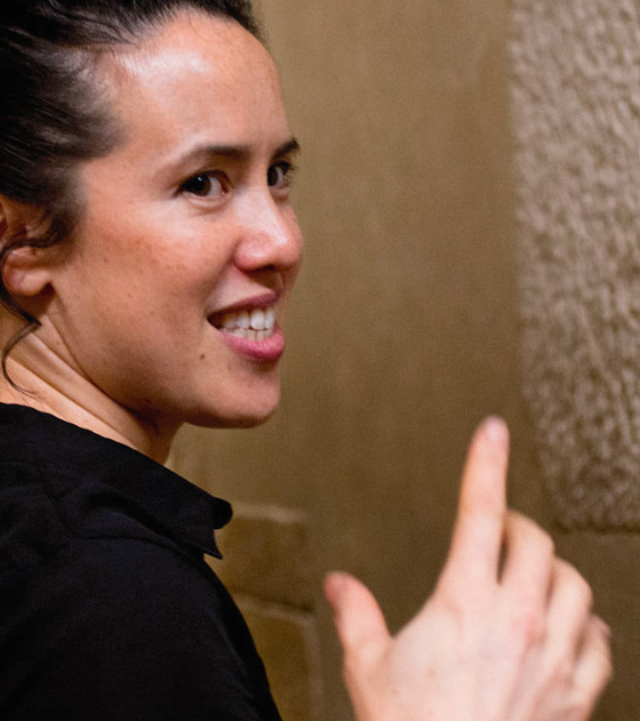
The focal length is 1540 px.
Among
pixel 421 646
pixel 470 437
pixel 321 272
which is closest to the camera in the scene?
pixel 421 646

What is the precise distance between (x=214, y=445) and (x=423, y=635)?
257cm

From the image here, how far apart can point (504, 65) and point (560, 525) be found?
62 cm

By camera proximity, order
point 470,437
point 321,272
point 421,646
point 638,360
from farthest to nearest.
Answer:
point 321,272 > point 470,437 > point 638,360 > point 421,646

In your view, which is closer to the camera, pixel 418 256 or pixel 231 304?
pixel 231 304

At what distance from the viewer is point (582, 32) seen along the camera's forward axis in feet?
6.24

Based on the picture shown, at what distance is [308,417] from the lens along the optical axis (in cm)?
280

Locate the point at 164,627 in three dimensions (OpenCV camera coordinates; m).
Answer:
(-0.09, 0.15, 0.84)

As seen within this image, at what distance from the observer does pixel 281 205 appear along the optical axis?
120 cm

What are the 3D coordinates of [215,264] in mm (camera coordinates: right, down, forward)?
(-75, -69, 1111)

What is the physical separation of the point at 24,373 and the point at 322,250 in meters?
1.61

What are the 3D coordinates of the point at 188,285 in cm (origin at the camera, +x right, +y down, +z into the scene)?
(-9, -5, 110)

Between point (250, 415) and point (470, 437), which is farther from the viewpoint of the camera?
point (470, 437)

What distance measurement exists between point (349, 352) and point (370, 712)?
1.89 m

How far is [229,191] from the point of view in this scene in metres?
1.12

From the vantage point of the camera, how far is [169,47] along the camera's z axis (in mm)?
1115

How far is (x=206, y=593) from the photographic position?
0.89 m

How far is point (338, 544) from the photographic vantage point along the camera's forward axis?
2652 mm

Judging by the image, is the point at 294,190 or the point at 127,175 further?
the point at 294,190

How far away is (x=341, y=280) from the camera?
8.67 feet

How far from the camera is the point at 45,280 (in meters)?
1.14

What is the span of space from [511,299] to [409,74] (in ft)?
1.52

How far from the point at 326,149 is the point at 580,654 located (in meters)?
1.97
